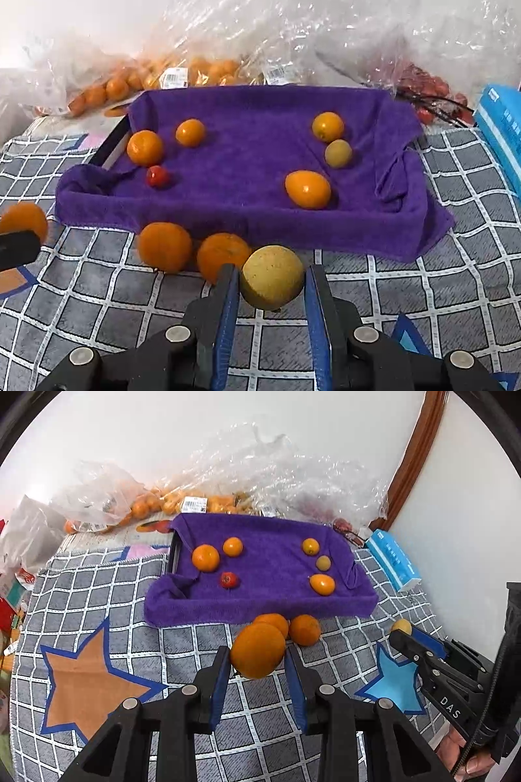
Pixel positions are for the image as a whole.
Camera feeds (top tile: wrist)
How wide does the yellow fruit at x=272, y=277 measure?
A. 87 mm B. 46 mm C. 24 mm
C
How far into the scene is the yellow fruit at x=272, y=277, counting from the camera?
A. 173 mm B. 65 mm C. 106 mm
C
